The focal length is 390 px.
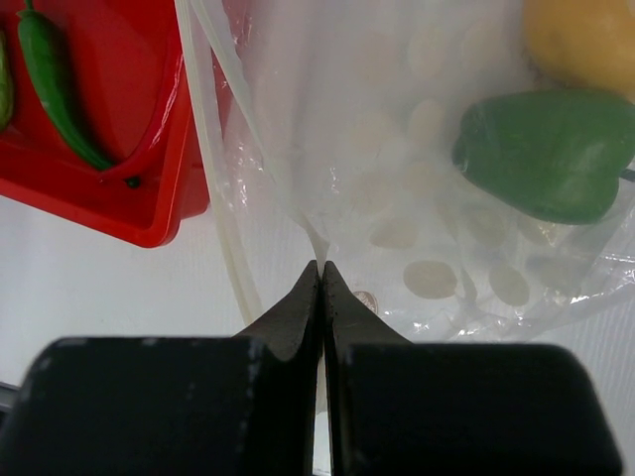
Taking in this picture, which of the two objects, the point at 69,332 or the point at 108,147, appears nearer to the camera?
the point at 108,147

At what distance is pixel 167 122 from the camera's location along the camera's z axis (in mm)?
313

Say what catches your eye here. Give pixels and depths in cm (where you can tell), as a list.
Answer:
- green bell pepper [546,155]: 24.7 cm
- zipper strip [213,188]: 31.3 cm
- clear zip-top bag [397,178]
- yellow lemon [579,40]: 23.2 cm

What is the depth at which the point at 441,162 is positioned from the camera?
280mm

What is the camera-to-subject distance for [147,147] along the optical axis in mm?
321

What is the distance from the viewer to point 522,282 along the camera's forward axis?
0.918ft

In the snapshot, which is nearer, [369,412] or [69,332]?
[369,412]

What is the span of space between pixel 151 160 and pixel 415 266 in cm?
23.5

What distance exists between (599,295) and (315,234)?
0.21 meters

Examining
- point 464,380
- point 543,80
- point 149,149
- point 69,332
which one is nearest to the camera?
point 464,380

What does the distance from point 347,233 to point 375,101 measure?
0.330 feet

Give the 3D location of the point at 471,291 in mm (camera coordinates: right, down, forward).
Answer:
(112, 38, 290)

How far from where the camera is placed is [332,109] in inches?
11.53

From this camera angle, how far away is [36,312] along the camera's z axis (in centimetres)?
40.2

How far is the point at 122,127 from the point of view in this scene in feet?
1.11

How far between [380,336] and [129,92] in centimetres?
33.6

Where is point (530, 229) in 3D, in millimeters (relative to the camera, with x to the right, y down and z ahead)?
(148, -8, 274)

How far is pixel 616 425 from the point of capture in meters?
0.28
